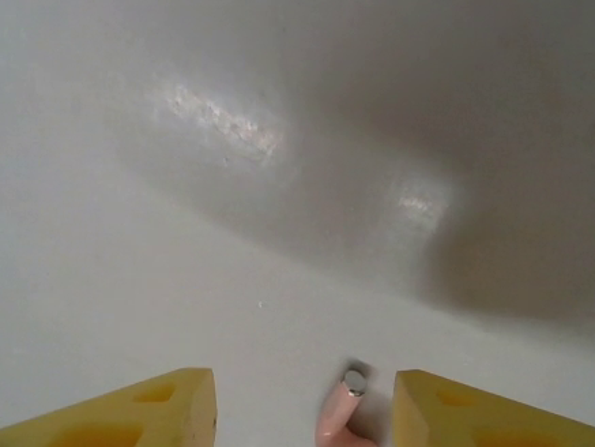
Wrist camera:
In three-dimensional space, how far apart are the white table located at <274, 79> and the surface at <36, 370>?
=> About 0.129 m, straight-line.
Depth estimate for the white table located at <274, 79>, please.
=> About 0.090 m from the camera.
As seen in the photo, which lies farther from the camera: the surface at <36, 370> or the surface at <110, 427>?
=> Looks like the surface at <36, 370>.
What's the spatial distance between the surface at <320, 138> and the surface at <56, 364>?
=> Just about 0.117 m.
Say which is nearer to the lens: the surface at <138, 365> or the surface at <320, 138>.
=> Going with the surface at <320, 138>.
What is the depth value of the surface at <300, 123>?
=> Approximately 0.093 m.
